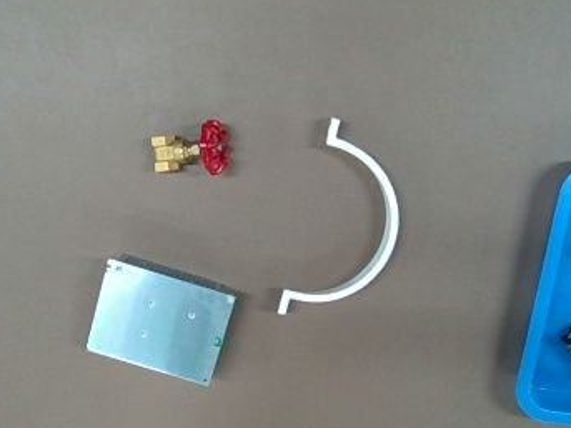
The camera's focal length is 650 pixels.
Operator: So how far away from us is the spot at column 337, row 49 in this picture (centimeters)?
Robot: 63 centimeters
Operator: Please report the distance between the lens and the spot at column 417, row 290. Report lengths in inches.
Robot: 26 inches
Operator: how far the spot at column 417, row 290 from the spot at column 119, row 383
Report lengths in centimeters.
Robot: 33 centimeters
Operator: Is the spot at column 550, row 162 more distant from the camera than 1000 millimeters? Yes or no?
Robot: no
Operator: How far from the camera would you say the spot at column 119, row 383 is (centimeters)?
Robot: 67 centimeters
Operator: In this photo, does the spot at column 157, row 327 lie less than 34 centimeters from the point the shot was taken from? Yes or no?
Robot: no
